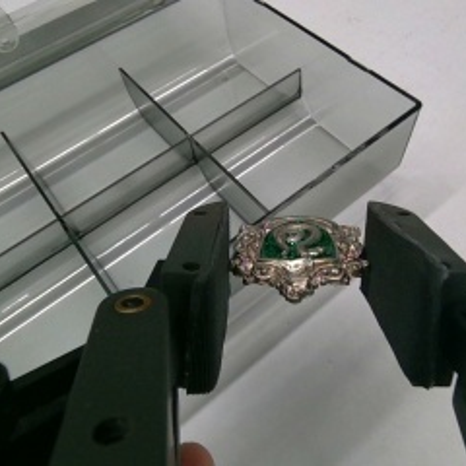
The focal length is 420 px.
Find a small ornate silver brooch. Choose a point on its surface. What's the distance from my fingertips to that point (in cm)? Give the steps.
Where the fingertips would meet: pixel (306, 257), depth: about 11.2 cm
Small ornate silver brooch: pixel (298, 253), depth: about 9.2 cm
Ahead = object depth - fingertip depth = 9.2 - 11.2 = -2.0 cm
Right of the fingertips: about -0.4 cm
Down from the fingertips: about -0.2 cm
Straight-line distance = sqrt(ahead^2 + right^2 + down^2) = sqrt((-2.0)^2 + (-0.4)^2 + (-0.2)^2) = 2.0 cm
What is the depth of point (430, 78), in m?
0.213
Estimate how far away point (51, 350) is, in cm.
15.2
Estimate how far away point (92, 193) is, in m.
0.186
